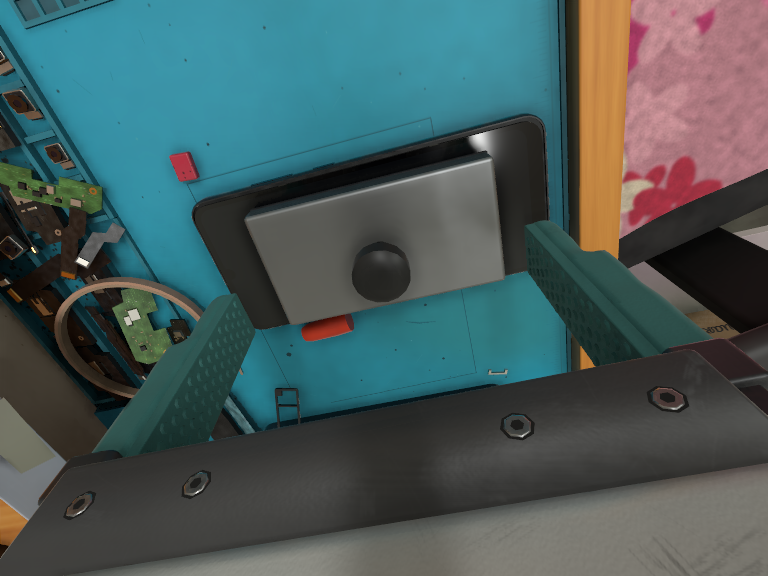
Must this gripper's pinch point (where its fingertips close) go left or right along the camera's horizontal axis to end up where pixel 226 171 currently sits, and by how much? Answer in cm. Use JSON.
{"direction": "left", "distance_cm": 7.1}

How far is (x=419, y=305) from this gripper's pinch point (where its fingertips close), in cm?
7.2

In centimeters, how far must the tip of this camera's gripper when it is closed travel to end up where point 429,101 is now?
8.2

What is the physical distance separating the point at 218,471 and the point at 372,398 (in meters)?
0.197

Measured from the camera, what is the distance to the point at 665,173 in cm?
35.0

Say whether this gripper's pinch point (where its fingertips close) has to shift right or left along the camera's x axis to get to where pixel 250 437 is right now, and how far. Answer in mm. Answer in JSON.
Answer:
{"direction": "left", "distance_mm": 22}

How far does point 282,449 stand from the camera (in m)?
0.064

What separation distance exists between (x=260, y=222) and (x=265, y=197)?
0.048 feet

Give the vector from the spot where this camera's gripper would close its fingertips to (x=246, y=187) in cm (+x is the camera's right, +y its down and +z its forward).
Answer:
(-6.2, -4.4, 2.8)

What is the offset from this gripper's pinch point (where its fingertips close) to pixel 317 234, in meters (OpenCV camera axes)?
(-0.028, -0.022, 0.023)

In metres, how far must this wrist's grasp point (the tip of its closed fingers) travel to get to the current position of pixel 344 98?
0.081

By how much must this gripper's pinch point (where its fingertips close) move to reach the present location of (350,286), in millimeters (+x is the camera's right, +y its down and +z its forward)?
(-15, 2, 36)

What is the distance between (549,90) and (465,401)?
15.6 cm

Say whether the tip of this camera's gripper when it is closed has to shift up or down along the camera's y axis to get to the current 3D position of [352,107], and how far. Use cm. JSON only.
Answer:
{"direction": "up", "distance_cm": 7.5}

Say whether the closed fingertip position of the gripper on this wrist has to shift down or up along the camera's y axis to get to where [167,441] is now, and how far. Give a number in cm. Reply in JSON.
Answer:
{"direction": "down", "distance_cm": 4.1}

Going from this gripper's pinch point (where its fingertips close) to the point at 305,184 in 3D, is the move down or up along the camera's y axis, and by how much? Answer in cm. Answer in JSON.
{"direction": "up", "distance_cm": 4.4}

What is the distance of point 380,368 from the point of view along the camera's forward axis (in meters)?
0.243

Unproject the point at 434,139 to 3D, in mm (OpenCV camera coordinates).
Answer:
(22, -64, 169)

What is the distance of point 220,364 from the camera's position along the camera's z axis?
0.432ft

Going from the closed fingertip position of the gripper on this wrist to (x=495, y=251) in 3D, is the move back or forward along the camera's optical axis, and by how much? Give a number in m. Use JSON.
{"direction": "forward", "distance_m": 0.028}
